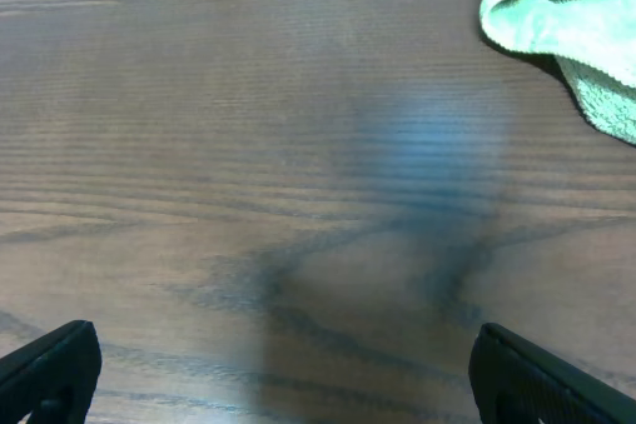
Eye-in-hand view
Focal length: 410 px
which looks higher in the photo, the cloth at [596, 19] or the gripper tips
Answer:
The cloth at [596, 19].
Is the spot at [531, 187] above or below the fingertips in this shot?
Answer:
Above.
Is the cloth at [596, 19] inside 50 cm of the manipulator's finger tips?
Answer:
Yes.
